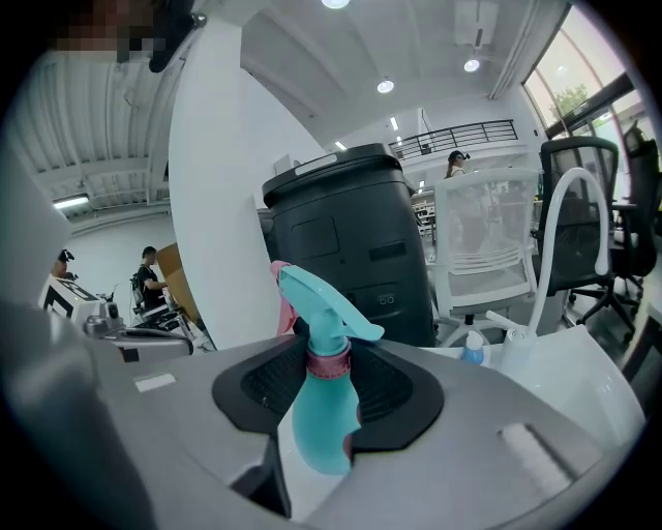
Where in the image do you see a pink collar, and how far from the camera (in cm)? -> (329, 360), 8.8 centimeters
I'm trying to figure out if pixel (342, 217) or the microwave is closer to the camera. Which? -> I can't see the microwave here.
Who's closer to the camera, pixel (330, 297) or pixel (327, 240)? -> That's pixel (330, 297).
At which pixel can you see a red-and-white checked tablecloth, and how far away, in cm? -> I can't spot any red-and-white checked tablecloth.
